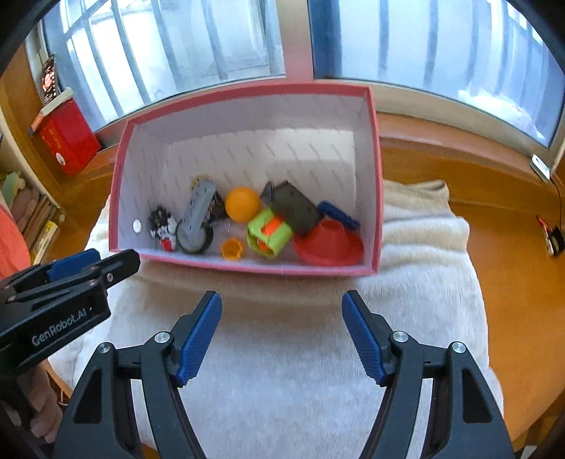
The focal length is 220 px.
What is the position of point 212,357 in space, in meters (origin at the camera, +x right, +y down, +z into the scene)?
(-0.071, 0.121, 0.188)

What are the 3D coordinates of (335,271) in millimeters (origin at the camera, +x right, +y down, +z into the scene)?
(40, 25, 156)

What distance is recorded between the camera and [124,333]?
205mm

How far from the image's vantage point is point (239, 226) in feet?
0.78

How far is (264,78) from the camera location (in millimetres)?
294

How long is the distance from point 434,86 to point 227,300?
456 mm

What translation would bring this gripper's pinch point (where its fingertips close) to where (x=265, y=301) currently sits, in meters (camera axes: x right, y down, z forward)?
(-0.018, 0.029, 0.085)

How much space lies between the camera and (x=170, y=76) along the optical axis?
35.8cm

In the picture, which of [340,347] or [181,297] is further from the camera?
[181,297]

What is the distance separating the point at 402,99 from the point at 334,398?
15.76 inches

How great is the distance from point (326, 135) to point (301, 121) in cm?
3.6

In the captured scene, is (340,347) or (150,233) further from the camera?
(150,233)

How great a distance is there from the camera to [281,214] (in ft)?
0.69

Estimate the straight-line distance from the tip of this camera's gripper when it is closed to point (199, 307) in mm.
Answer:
53

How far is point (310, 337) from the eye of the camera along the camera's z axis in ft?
0.63

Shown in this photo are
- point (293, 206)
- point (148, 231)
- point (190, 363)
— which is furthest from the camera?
point (148, 231)

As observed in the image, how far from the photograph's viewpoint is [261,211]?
0.23 m

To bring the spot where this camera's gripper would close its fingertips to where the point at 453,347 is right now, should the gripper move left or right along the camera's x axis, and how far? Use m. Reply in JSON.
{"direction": "right", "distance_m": 0.066}

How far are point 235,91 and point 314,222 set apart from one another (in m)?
0.15

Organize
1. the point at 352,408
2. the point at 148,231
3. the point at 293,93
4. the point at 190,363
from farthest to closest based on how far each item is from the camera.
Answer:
the point at 148,231
the point at 293,93
the point at 352,408
the point at 190,363

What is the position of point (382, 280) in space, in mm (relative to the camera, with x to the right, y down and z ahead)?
(106, 46, 209)

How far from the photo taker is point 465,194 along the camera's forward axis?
0.26m

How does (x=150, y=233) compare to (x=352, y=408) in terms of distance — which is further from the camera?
(x=150, y=233)

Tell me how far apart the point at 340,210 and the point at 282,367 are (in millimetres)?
169

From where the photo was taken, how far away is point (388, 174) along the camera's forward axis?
265mm

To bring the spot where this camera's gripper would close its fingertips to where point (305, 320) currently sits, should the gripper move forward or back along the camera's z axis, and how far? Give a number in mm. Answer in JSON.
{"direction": "forward", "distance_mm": 72}

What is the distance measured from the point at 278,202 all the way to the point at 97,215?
46.1 centimetres
